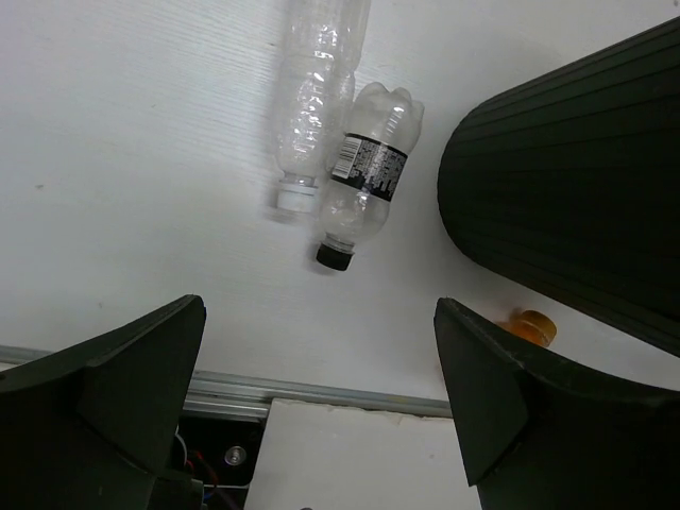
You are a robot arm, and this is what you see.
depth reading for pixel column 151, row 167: 13.4 in
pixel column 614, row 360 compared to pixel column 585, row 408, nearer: pixel column 585, row 408
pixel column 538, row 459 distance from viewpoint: 2.9 in
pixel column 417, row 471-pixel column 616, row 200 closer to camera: pixel column 616, row 200
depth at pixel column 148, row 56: 12.8 in
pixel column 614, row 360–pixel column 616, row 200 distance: 16.0 in
